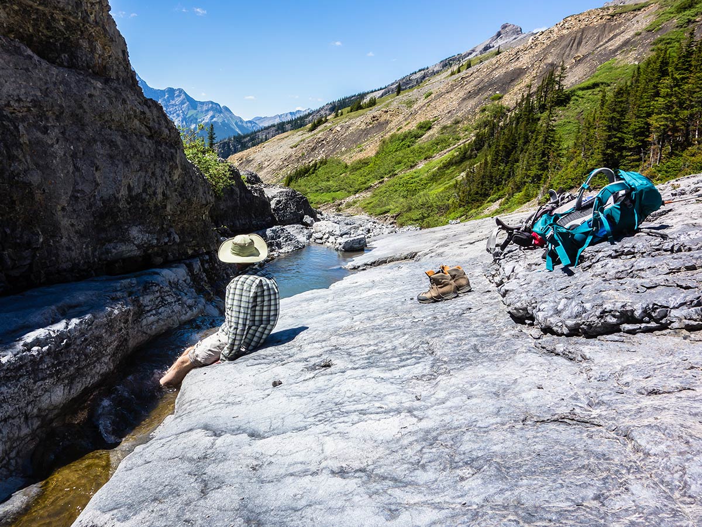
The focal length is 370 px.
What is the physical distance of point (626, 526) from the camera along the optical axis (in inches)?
84.8

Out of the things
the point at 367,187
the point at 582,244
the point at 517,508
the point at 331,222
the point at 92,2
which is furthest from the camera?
the point at 367,187

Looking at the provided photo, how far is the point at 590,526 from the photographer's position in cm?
221

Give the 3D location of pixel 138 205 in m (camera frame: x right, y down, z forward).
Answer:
(-5.38, -1.46, 9.38)

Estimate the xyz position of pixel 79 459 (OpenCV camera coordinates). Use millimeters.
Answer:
(-3969, 2864, 5414)

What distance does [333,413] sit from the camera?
4.10 m

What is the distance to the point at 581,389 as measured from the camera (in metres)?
3.51

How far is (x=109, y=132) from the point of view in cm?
855

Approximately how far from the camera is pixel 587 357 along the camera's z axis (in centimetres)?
396

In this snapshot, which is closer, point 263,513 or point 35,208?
point 263,513

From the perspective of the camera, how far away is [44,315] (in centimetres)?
578

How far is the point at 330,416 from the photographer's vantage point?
4043 millimetres

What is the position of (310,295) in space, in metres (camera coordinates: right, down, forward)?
(-1.23, 0.98, 11.39)

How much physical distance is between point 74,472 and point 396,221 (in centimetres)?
4034

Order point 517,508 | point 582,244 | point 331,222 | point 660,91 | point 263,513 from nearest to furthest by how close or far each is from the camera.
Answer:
1. point 517,508
2. point 263,513
3. point 582,244
4. point 660,91
5. point 331,222

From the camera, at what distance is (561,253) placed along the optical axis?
19.1ft

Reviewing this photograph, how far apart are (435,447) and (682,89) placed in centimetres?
3217

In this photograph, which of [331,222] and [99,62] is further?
[331,222]

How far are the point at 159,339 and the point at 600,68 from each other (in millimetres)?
77019

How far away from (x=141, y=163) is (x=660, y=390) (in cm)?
1078

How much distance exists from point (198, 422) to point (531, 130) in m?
51.0

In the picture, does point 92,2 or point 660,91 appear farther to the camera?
point 660,91

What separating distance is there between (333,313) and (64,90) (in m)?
7.22
